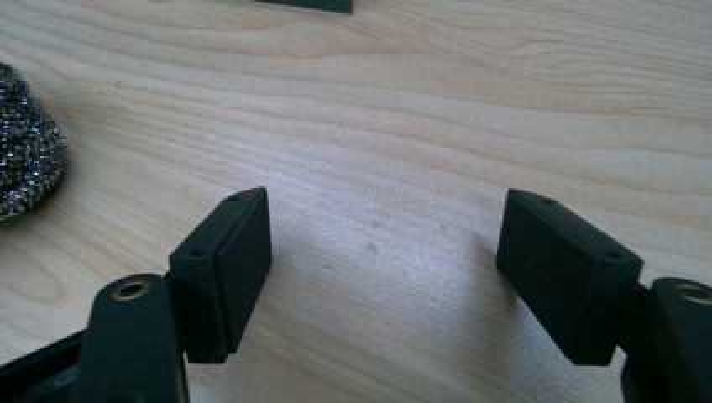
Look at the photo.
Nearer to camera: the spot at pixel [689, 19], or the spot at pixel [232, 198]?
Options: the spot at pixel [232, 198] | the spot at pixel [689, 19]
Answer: the spot at pixel [232, 198]
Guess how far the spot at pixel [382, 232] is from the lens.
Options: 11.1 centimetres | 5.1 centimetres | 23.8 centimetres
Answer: 11.1 centimetres
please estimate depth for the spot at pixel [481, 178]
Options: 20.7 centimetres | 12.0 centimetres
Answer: 12.0 centimetres
